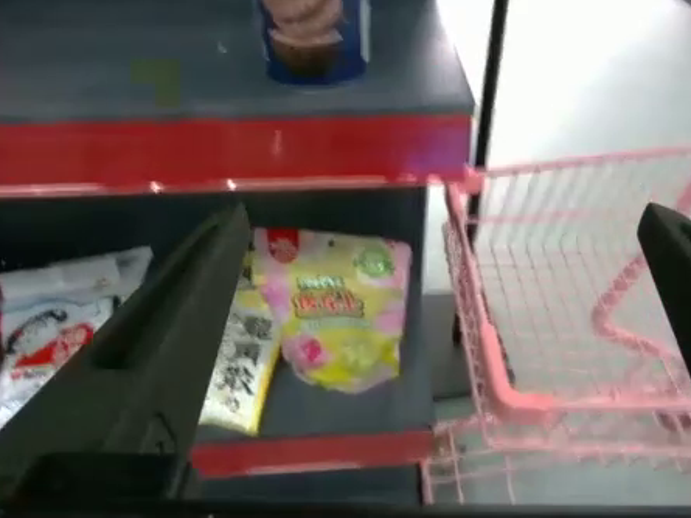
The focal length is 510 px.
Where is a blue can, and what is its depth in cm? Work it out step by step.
Pixel: (308, 22)
Opposite edges: (263, 21), (370, 21)
Apparent size = 370 - 263 = 107 px
True size ≈ 6.0 cm
Depth = focal length * true size / apparent size = 510 * 6.0 / 107 = 28.6 cm
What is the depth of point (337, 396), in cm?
63.0
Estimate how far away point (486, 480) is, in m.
1.031
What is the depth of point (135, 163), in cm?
29.5
